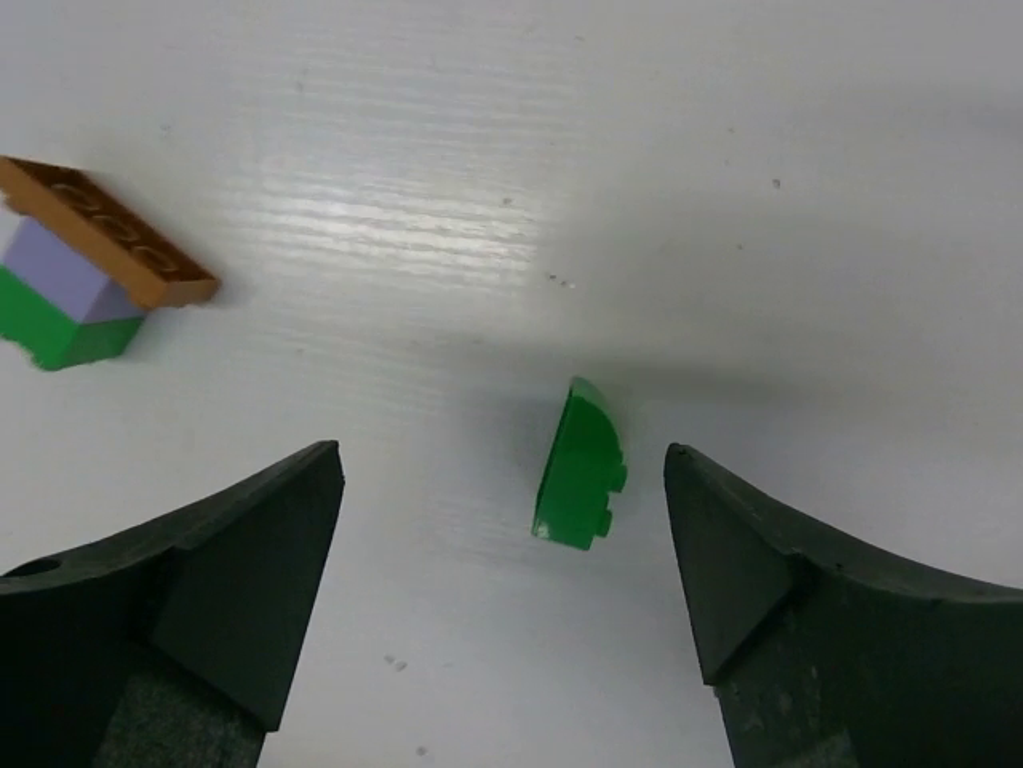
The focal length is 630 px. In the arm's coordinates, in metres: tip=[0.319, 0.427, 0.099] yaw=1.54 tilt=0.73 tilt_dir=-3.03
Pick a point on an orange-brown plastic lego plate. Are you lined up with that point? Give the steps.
Orange-brown plastic lego plate: at (61, 199)
Going straight down, the gripper lands at: (537, 402)
Gap right in the image ≈ -0.147 m
Gap up in the image ≈ 0.067 m
Image right, in the arm's axes = (cos(yaw), sin(yaw)) = (cos(1.54), sin(1.54)) = (0.031, 1.000)
Image up, in the arm's axes = (-sin(yaw), cos(yaw)) = (-1.000, 0.031)
Move = gap right × image right + gap up × image up = -0.147 × (0.031, 1.000) + 0.067 × (-1.000, 0.031) = (-0.072, -0.145) m
Goal = tip + move = (0.319, 0.427) + (-0.072, -0.145) = (0.247, 0.282) m
Length of the move = √((-0.072)² + (-0.145)²) = 0.162 m
Lined up (within 0.02 m)? 0.162 ≥ 0.02, so no
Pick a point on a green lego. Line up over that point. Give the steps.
Green lego: at (584, 471)
Going straight down, the gripper lands at: (537, 402)
Gap right in the image ≈ 0.018 m
Gap up in the image ≈ -0.016 m
Image right, in the arm's axes = (cos(yaw), sin(yaw)) = (cos(1.54), sin(1.54)) = (0.031, 1.000)
Image up, in the arm's axes = (-sin(yaw), cos(yaw)) = (-1.000, 0.031)
Move = gap right × image right + gap up × image up = 0.018 × (0.031, 1.000) + (-0.016) × (-1.000, 0.031) = (0.017, 0.018) m
Goal = tip + move = (0.319, 0.427) + (0.017, 0.018) = (0.336, 0.445) m
Length of the move = √(0.017² + 0.018²) = 0.025 m
Lined up before the move (within 0.02 m)? 0.025 ≥ 0.02, so no
